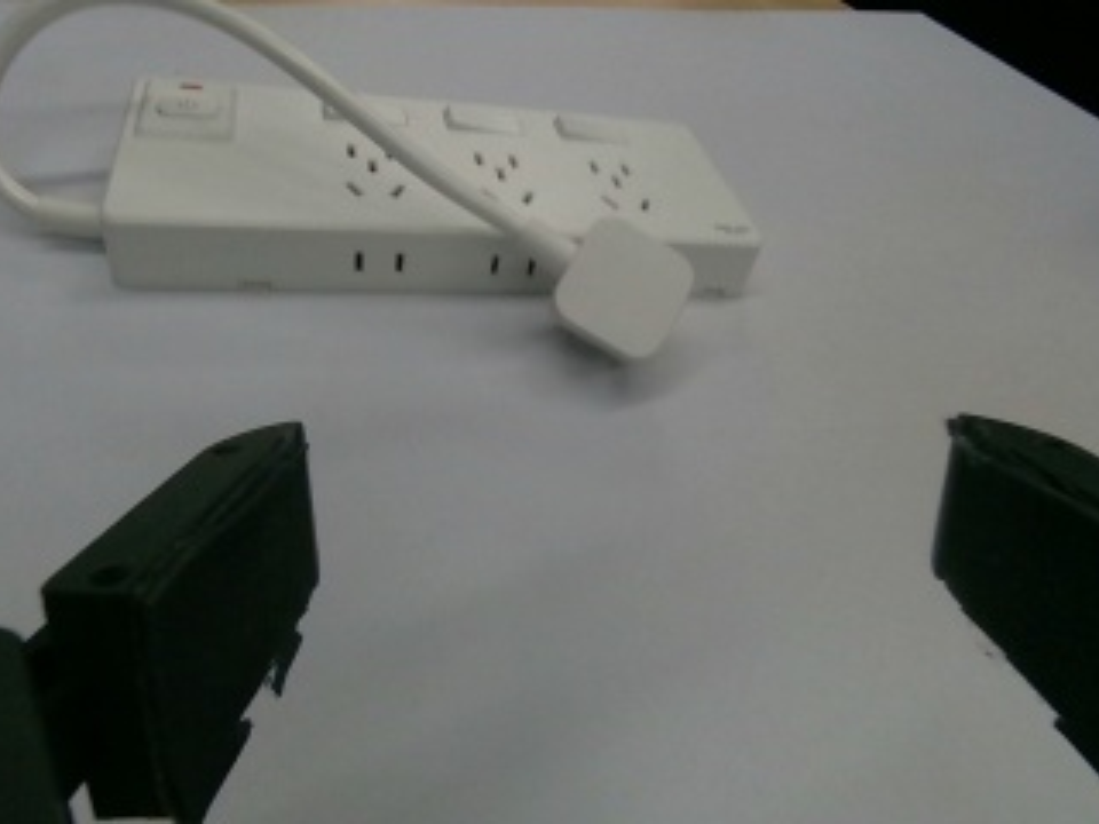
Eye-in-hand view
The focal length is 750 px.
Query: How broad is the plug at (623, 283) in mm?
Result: Around 35mm across.
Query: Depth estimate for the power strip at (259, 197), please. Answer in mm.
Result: About 225mm.
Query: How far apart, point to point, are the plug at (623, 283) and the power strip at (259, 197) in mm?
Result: It's about 113mm.
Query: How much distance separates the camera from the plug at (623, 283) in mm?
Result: The plug at (623, 283) sits about 221mm away.
